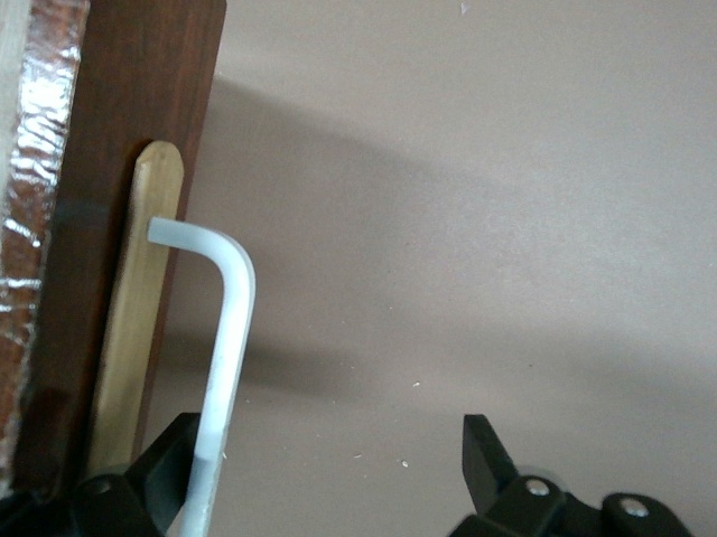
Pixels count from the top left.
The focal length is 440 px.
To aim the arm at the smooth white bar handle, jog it 38 millimeters to the left and 76 millimeters up.
